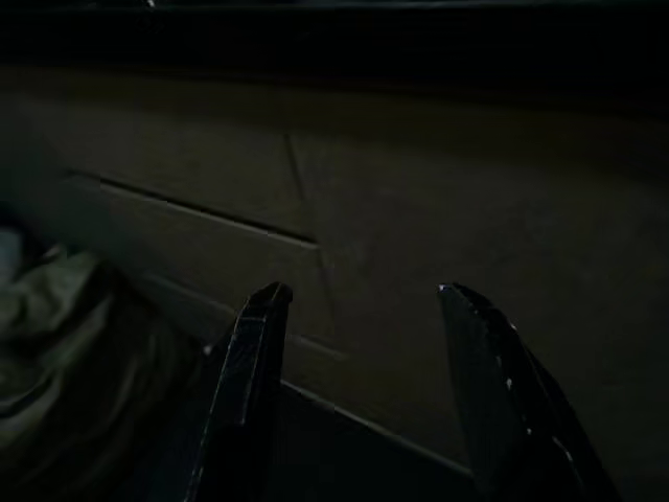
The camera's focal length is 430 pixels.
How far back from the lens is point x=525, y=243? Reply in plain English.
It's about 32.3 cm away.
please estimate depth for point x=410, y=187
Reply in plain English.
Estimated at 33.9 cm.
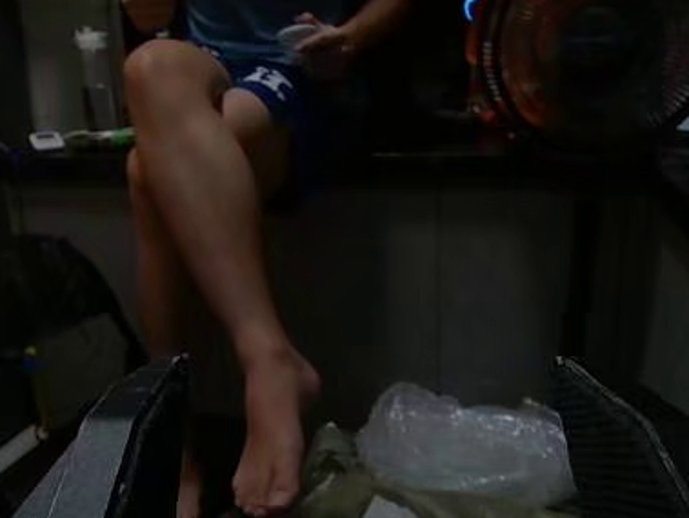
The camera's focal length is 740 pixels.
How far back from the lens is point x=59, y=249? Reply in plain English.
It's about 111.3 cm away.
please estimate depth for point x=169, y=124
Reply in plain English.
Estimated at 87.9 cm.
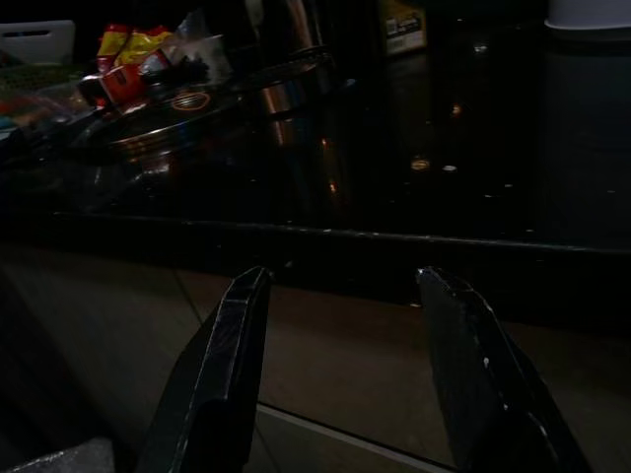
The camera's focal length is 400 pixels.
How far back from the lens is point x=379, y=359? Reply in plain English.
It's about 26.7 cm away.
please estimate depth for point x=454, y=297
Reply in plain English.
Estimated at 8.7 cm.
